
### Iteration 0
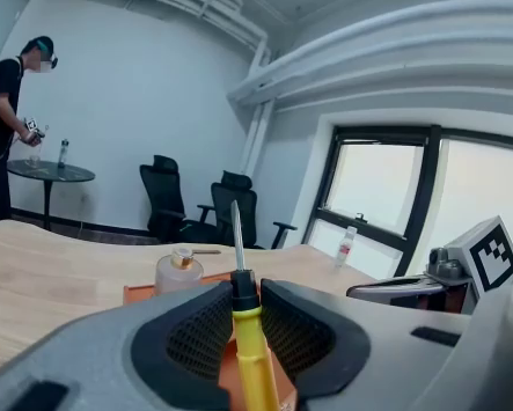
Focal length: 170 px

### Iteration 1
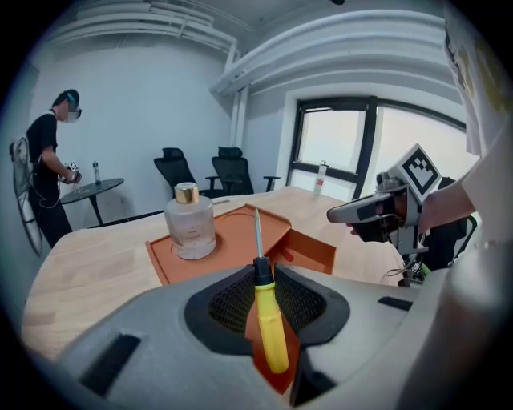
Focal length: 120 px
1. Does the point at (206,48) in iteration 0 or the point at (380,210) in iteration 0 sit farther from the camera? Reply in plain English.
The more distant is the point at (206,48) in iteration 0.
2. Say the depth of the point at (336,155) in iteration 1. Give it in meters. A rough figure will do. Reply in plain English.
Roughly 1.2 m from the viewpoint.

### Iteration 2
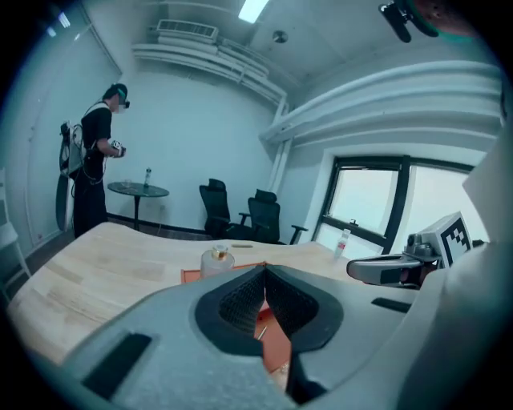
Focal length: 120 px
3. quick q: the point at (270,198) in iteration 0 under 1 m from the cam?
no
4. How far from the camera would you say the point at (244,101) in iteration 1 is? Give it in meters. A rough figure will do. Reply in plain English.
1.4 m from the camera.
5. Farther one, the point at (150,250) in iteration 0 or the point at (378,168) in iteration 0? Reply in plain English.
I think the point at (378,168) in iteration 0.
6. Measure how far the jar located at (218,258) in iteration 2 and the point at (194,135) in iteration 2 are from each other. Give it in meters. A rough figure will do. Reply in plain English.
2.1 m
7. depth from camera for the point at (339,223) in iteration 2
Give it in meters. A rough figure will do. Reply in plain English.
Looks like 1.3 m.
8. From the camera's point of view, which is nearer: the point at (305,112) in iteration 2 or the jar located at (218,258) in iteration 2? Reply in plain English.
Should be the jar located at (218,258) in iteration 2.
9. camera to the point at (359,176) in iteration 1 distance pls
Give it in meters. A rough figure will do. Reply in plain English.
Approximately 1.0 m.
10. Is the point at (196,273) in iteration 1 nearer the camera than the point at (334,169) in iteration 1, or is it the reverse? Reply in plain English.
The nearer one is the point at (196,273) in iteration 1.
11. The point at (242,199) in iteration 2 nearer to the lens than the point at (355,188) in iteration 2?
no
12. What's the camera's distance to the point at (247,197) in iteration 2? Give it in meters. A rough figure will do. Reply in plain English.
Approximately 2.2 m.
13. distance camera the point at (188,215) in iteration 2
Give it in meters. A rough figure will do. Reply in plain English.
Approximately 1.9 m.
